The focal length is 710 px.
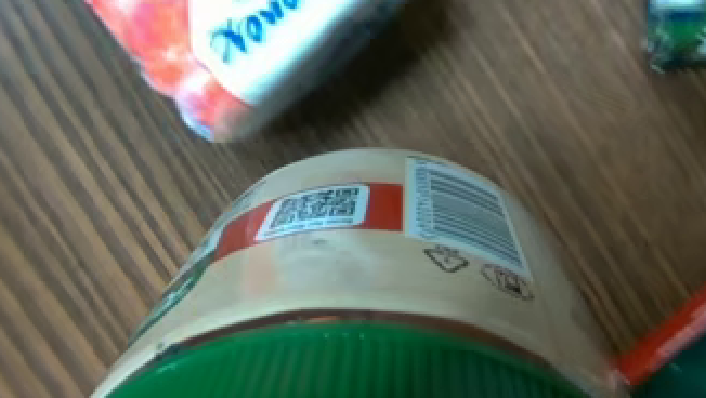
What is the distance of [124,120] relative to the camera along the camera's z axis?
0.157 meters

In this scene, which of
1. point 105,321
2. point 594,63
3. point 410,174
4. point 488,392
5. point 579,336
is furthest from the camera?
point 105,321

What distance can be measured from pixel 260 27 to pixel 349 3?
0.016 m

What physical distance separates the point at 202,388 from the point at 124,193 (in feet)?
0.347

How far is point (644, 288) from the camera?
0.479 ft

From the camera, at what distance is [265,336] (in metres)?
0.067

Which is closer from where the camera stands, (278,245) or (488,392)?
(488,392)

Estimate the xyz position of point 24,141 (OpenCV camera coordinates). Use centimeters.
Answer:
(-7.5, -1.3, 16.2)

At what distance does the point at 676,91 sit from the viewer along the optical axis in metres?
0.138

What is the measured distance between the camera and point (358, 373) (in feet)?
0.202

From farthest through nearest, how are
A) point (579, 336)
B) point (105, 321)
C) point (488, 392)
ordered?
point (105, 321)
point (579, 336)
point (488, 392)

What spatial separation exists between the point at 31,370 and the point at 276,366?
13.4 centimetres

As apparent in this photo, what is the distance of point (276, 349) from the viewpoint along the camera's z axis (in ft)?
0.214

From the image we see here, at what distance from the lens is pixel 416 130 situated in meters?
0.147

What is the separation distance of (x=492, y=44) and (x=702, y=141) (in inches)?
1.82

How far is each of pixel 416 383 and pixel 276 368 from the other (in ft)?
0.041

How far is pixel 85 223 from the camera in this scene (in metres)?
0.163

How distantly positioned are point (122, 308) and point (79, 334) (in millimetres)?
14

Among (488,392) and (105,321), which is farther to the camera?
(105,321)

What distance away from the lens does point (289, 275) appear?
0.252 ft

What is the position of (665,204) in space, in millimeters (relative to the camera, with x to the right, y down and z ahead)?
(64, 1, 142)

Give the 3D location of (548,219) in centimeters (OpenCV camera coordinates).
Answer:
(4.1, 0.4, 14.6)

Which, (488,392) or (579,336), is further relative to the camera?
(579,336)
